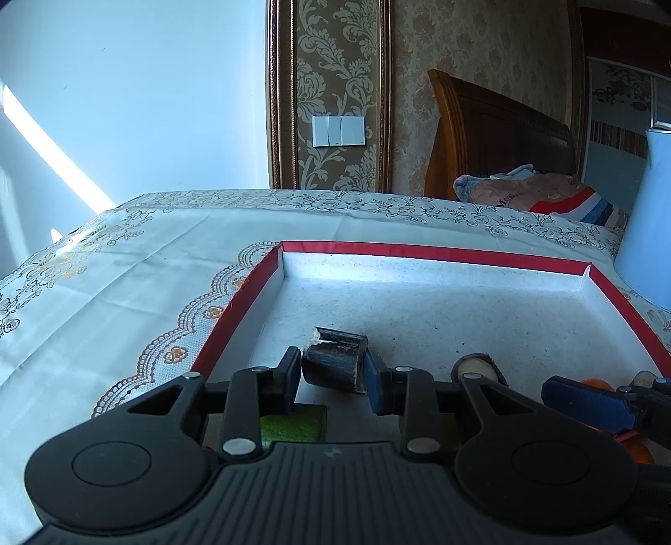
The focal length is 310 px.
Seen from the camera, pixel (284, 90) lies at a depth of 69.6 cm.
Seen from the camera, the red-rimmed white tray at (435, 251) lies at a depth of 26.3 cm.
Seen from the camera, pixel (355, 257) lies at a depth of 26.8 cm.
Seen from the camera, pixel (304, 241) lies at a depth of 26.6 cm.
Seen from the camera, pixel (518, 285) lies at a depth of 25.9 cm.
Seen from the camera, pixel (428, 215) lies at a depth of 44.7 cm.
